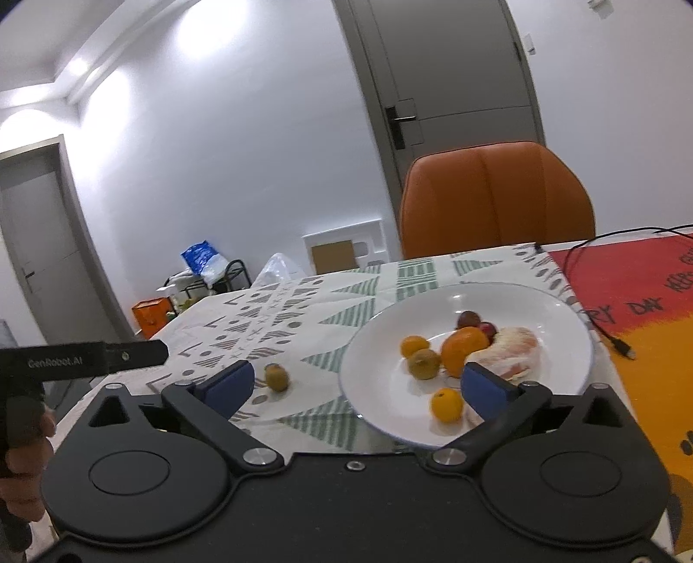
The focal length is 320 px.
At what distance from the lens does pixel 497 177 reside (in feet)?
2.22

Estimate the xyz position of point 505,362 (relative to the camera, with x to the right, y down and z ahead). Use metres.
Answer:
(0.105, 0.053, 0.205)

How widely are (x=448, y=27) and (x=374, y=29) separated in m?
0.37

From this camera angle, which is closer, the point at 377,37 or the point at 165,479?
the point at 165,479

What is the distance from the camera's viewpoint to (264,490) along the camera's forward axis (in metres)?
0.05

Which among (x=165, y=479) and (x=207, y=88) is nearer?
(x=165, y=479)

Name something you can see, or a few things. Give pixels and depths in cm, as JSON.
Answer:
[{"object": "plate", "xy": [520, 299], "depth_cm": 27.7}]

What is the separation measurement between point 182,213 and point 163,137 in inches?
21.52

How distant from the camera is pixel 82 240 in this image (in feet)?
6.29

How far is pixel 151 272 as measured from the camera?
214.0cm

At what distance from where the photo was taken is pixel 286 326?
0.41 metres

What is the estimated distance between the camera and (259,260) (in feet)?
6.28

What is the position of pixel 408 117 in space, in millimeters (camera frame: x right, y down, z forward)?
(259, -831, 1421)

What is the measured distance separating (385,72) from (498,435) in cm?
168.4

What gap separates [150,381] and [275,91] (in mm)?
1622

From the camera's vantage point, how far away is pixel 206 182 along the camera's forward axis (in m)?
1.76

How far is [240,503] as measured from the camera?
0.04 m

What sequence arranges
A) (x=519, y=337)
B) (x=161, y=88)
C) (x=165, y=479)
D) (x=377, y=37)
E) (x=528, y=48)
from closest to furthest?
(x=165, y=479) < (x=519, y=337) < (x=528, y=48) < (x=377, y=37) < (x=161, y=88)
